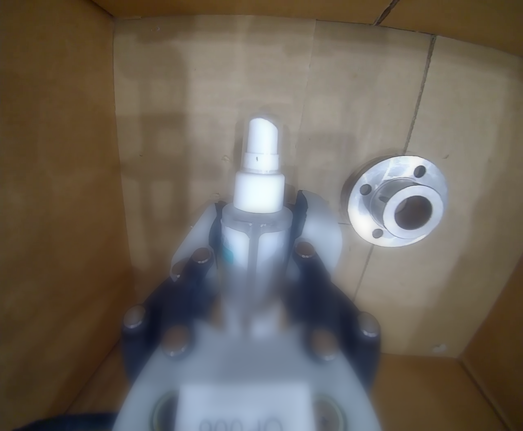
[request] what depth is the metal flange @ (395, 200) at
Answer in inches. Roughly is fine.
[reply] about 4 inches
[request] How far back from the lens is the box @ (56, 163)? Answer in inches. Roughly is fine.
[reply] about 4 inches
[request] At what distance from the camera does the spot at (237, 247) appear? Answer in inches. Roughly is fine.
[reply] about 4 inches
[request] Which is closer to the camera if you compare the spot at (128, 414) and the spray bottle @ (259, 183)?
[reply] the spot at (128, 414)
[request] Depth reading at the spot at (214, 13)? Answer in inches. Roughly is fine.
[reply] about 4 inches
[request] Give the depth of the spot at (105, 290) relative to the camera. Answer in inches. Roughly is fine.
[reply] about 5 inches
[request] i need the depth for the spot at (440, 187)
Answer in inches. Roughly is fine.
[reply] about 4 inches
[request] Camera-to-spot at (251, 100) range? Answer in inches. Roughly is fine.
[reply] about 4 inches
